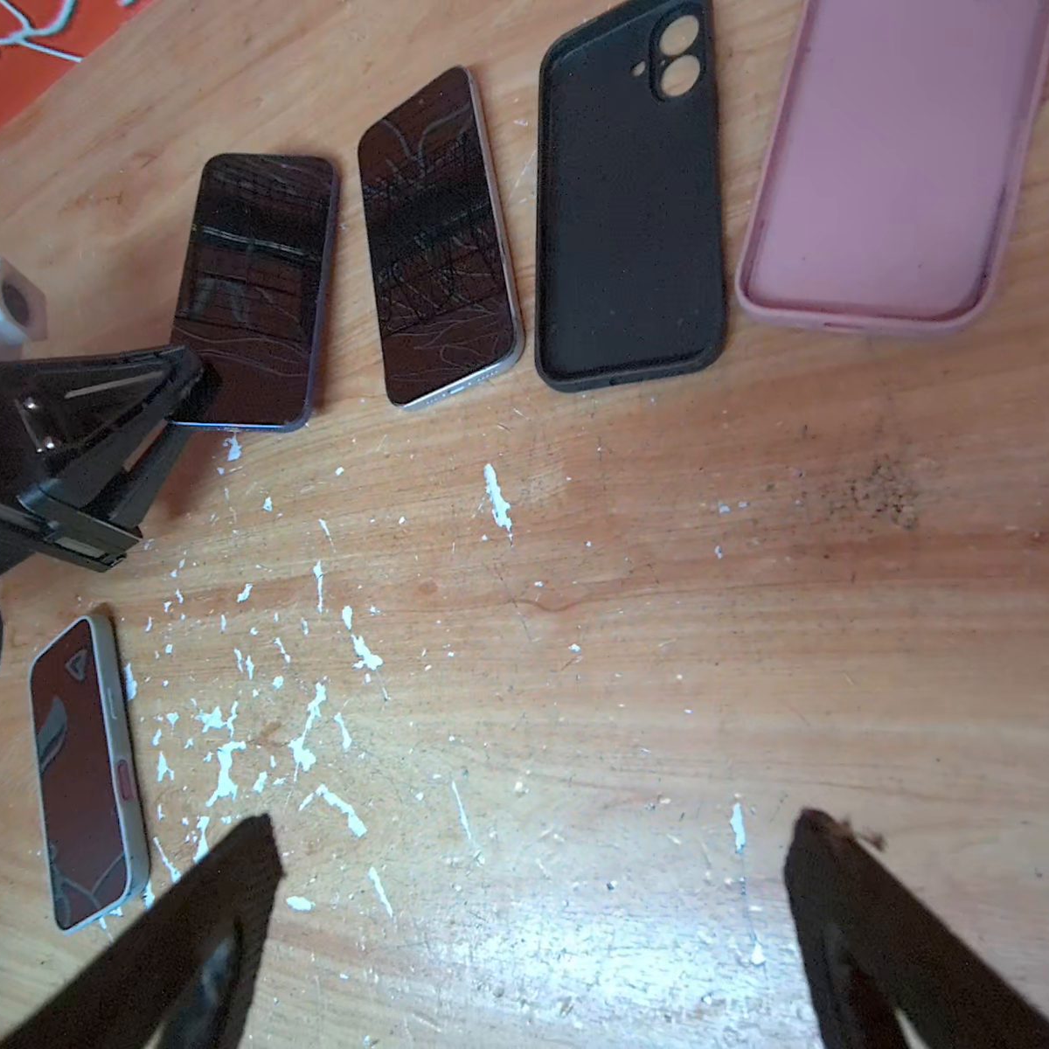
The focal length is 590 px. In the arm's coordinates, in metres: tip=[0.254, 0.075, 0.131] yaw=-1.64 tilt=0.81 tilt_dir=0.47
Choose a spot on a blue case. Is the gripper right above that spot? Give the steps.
Blue case: at (260, 290)
Spot straight below the gripper: (694, 736)
Error right in the picture: about -0.206 m
Error up in the picture: about 0.196 m
Picture right, in the arm's axes = (cos(yaw), sin(yaw)) = (cos(-1.64), sin(-1.64)) = (-0.069, -0.998)
Picture up, in the arm's axes = (-sin(yaw), cos(yaw)) = (0.998, -0.069)
Move = error right * picture right + error up * picture up = -0.206 * (-0.069, -0.998) + 0.196 * (0.998, -0.069) = (0.210, 0.192) m
Target = tip + move = (0.254, 0.075) + (0.210, 0.192) = (0.464, 0.267) m
Length of the move = sqrt(0.210^2 + 0.192^2) = 0.285 m
Lined up (within 0.02 m)? 0.285 >= 0.02, so no
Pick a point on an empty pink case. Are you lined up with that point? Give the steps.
Empty pink case: at (895, 163)
Spot straight below the gripper: (694, 736)
Error right in the picture: about 0.075 m
Error up in the picture: about 0.171 m
Picture right, in the arm's axes = (cos(yaw), sin(yaw)) = (cos(-1.64), sin(-1.64)) = (-0.069, -0.998)
Picture up, in the arm's axes = (-sin(yaw), cos(yaw)) = (0.998, -0.069)
Move = error right * picture right + error up * picture up = 0.075 * (-0.069, -0.998) + 0.171 * (0.998, -0.069) = (0.165, -0.087) m
Target = tip + move = (0.254, 0.075) + (0.165, -0.087) = (0.419, -0.012) m
Length of the move = sqrt(0.165^2 + (-0.087)^2) = 0.187 m
Lined up (within 0.02 m)? 0.187 >= 0.02, so no
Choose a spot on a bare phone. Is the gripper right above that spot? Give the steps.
Bare phone: at (436, 235)
Spot straight below the gripper: (694, 736)
Error right in the picture: about -0.102 m
Error up in the picture: about 0.199 m
Picture right, in the arm's axes = (cos(yaw), sin(yaw)) = (cos(-1.64), sin(-1.64)) = (-0.069, -0.998)
Picture up, in the arm's axes = (-sin(yaw), cos(yaw)) = (0.998, -0.069)
Move = error right * picture right + error up * picture up = -0.102 * (-0.069, -0.998) + 0.199 * (0.998, -0.069) = (0.206, 0.088) m
Target = tip + move = (0.254, 0.075) + (0.206, 0.088) = (0.460, 0.163) m
Length of the move = sqrt(0.206^2 + 0.088^2) = 0.224 m
Lined up (within 0.02 m)? 0.224 >= 0.02, so no
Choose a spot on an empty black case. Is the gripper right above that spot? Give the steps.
Empty black case: at (628, 226)
Spot straight below the gripper: (694, 736)
Error right in the picture: about -0.013 m
Error up in the picture: about 0.178 m
Picture right, in the arm's axes = (cos(yaw), sin(yaw)) = (cos(-1.64), sin(-1.64)) = (-0.069, -0.998)
Picture up, in the arm's axes = (-sin(yaw), cos(yaw)) = (0.998, -0.069)
Move = error right * picture right + error up * picture up = -0.013 * (-0.069, -0.998) + 0.178 * (0.998, -0.069) = (0.179, 0.001) m
Target = tip + move = (0.254, 0.075) + (0.179, 0.001) = (0.433, 0.076) m
Length of the move = sqrt(0.179^2 + 0.001^2) = 0.179 m
Lined up (within 0.02 m)? 0.179 >= 0.02, so no
